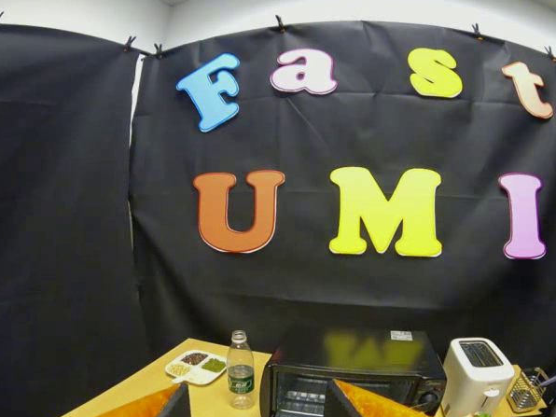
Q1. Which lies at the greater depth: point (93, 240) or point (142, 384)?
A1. point (93, 240)

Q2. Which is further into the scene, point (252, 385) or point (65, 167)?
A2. point (65, 167)

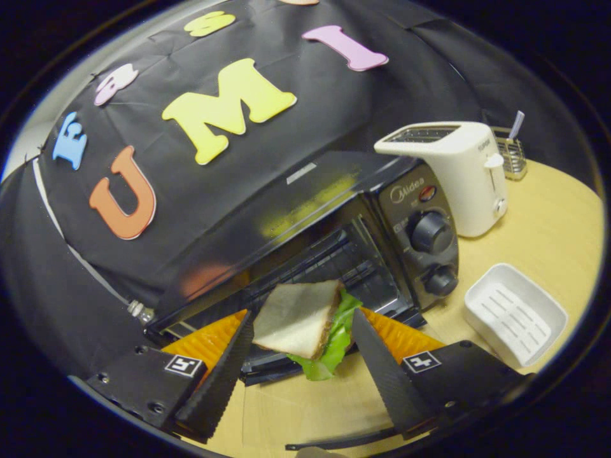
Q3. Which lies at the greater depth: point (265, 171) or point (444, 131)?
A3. point (265, 171)

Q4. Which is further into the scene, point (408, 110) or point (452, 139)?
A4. point (408, 110)

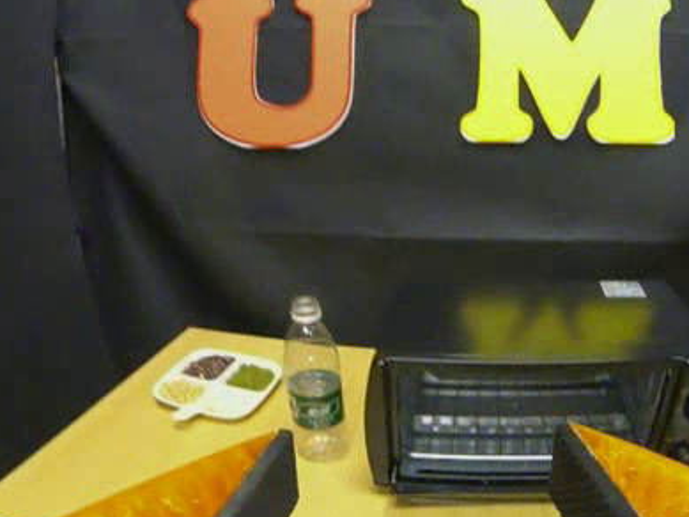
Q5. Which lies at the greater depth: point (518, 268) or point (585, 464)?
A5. point (518, 268)

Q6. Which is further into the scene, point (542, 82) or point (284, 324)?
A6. point (284, 324)

